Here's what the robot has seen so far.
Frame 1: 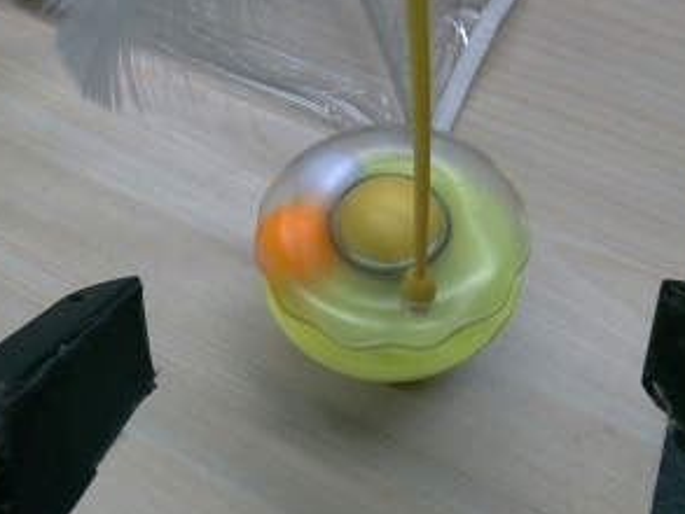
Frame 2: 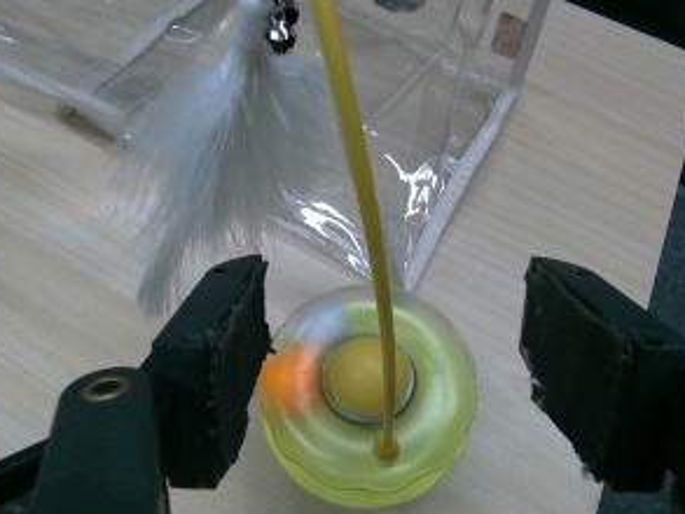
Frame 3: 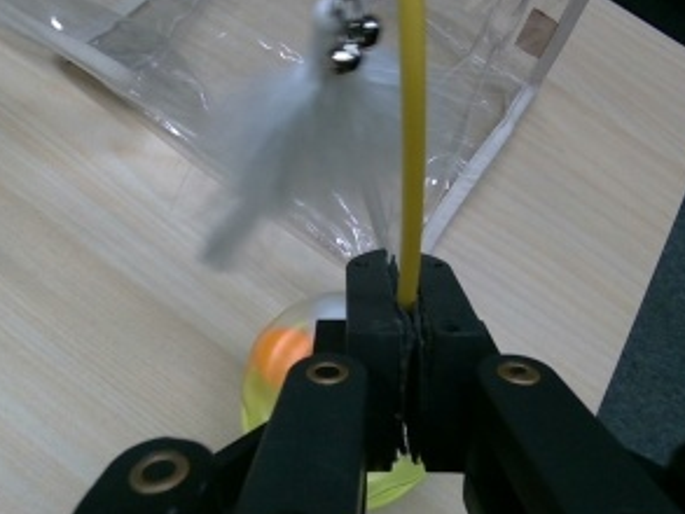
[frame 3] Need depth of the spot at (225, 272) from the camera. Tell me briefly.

Maybe 266 millimetres.

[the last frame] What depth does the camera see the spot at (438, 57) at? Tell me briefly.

354 millimetres, roughly.

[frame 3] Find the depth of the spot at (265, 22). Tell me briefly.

Somewhere near 340 millimetres.

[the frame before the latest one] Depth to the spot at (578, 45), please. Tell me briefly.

The depth is 406 millimetres.

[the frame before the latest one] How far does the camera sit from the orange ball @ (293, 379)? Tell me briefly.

The camera is 194 millimetres from the orange ball @ (293, 379).

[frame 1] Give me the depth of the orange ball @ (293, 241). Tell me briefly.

153 millimetres from the camera.

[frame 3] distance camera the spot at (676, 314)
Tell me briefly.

Roughly 1040 millimetres.

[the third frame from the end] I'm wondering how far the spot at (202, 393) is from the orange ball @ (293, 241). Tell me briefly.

I get 73 millimetres.

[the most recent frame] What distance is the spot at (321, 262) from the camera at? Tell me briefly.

Approximately 278 millimetres.

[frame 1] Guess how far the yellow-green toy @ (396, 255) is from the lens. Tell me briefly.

Its depth is about 147 millimetres.

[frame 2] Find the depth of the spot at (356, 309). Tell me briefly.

About 209 millimetres from the camera.

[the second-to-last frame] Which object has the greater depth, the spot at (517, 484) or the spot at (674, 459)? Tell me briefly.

It would be the spot at (517, 484).

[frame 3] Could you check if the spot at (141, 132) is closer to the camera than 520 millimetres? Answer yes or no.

Yes.

